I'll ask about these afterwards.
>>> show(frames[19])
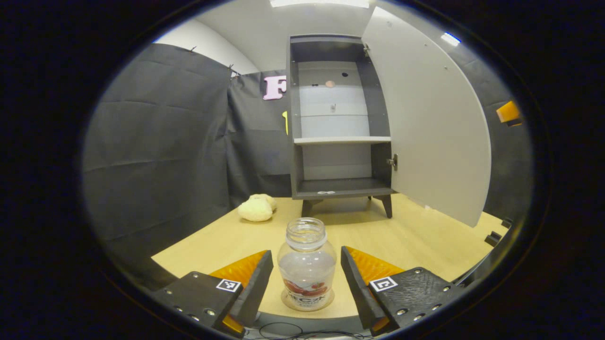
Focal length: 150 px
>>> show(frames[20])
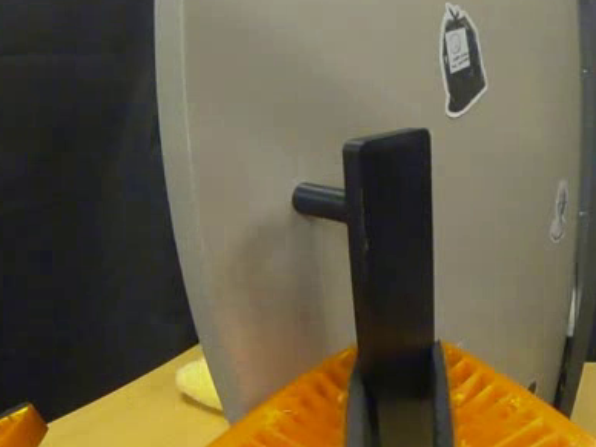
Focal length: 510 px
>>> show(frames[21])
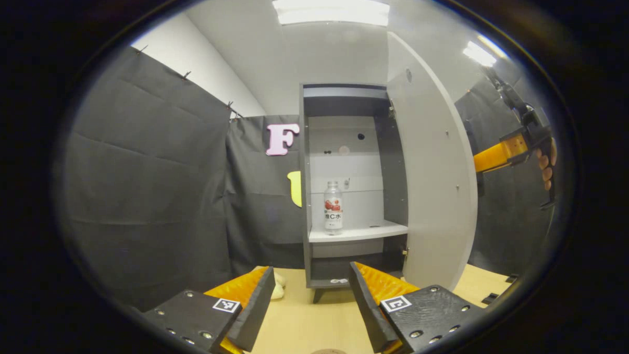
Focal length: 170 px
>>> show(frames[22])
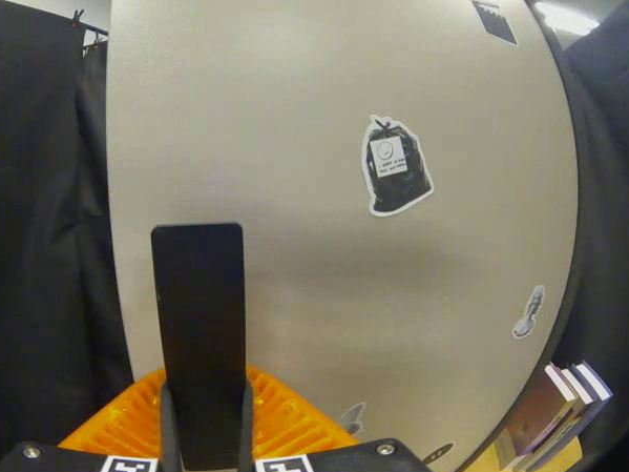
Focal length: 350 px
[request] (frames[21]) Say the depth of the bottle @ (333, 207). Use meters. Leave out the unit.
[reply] 0.553
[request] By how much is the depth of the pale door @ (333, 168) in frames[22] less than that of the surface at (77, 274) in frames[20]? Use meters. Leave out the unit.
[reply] 0.423
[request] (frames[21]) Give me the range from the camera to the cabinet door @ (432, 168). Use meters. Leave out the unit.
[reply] 0.377
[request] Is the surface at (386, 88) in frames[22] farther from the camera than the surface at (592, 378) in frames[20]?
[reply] no
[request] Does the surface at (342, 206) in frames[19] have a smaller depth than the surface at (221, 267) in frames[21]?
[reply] yes
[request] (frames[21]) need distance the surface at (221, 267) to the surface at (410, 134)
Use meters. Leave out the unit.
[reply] 1.377
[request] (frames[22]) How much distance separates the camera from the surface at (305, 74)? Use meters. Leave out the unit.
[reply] 0.161
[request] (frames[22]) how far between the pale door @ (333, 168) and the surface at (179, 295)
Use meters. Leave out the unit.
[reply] 0.103
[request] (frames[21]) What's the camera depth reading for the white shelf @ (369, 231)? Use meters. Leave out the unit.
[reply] 0.546
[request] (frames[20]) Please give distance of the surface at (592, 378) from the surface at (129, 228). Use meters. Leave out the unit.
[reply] 0.547
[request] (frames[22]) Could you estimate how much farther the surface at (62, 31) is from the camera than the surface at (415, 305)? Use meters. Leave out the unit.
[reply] 0.141
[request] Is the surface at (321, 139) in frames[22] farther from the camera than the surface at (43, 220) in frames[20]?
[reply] no
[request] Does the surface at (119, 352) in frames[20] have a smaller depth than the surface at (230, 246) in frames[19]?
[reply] no
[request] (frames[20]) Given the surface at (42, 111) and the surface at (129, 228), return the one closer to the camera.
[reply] surface at (42, 111)
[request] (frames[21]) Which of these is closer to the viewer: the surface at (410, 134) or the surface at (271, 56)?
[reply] surface at (410, 134)
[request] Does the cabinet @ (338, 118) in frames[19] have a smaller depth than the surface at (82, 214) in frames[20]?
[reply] no
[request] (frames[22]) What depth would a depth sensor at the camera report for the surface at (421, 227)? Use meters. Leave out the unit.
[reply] 0.183
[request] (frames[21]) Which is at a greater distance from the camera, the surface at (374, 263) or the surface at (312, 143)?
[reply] surface at (312, 143)
